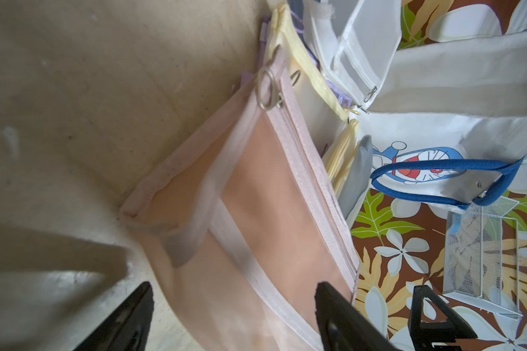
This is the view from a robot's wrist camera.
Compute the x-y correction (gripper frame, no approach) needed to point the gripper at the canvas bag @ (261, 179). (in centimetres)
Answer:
1.3 centimetres to the right / 4.3 centimetres up
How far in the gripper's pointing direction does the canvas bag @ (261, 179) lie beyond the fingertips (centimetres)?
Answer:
2.7 centimetres
